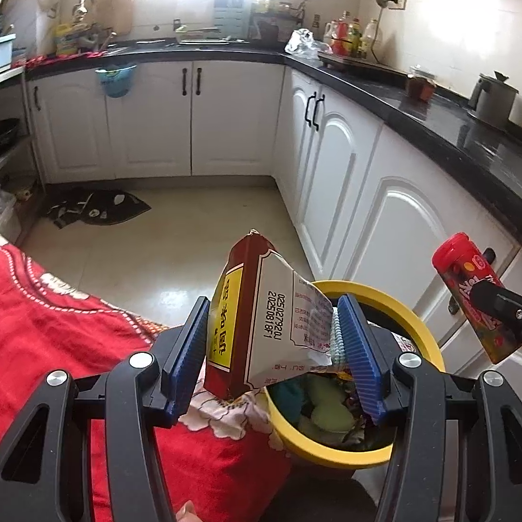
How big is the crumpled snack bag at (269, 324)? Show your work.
Real size ≈ 4.9 cm
Edge pixels: (268, 385), (271, 243)
Size in the image = √((271 - 268)² + (385 - 243)²) = 142 px
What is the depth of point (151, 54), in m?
1.03
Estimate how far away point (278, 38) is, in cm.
144.8
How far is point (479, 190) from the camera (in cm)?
30.9
